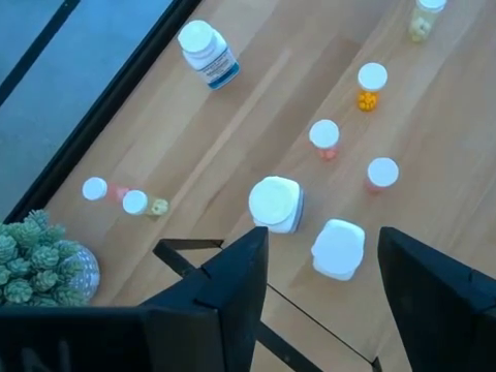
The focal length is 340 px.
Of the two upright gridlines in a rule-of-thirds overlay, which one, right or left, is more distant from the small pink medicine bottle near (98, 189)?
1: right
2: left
1
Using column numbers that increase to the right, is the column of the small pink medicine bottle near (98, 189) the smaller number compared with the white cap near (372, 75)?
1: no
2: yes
2
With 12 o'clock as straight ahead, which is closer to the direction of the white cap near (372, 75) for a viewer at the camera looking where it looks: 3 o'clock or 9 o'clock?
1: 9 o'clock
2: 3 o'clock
2
